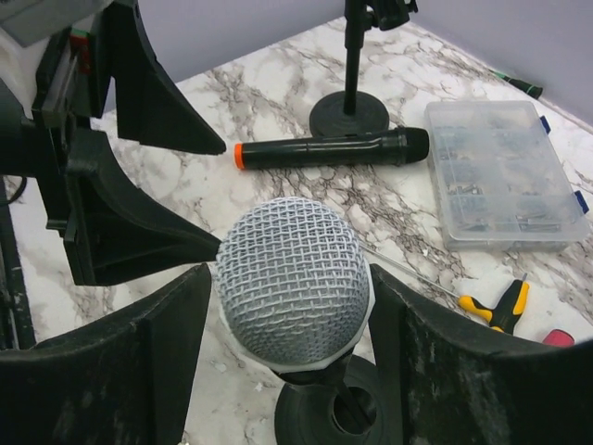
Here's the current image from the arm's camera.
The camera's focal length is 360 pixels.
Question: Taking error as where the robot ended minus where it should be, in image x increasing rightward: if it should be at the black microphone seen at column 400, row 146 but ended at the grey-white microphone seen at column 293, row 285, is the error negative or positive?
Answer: negative

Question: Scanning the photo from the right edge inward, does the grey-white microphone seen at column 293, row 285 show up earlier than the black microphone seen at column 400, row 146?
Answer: no

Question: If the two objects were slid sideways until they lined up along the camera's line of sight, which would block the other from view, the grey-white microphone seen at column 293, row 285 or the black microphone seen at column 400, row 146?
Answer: the grey-white microphone

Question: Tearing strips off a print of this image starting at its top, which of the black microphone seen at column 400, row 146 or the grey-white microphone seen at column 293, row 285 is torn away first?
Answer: the black microphone

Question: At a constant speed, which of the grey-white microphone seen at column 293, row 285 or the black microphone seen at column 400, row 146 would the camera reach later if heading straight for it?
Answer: the black microphone

